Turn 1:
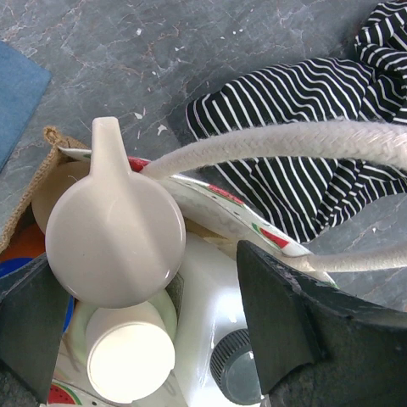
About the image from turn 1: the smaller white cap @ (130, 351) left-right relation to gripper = Left.
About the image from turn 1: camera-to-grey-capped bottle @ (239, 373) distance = 16 cm.
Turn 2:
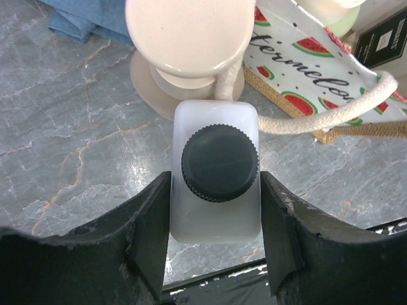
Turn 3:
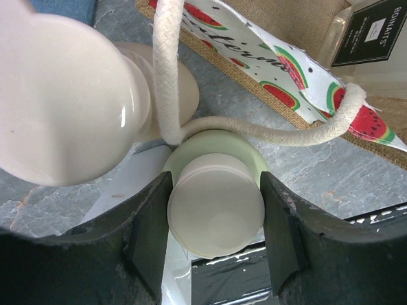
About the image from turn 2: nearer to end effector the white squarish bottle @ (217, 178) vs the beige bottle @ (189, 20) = The white squarish bottle.
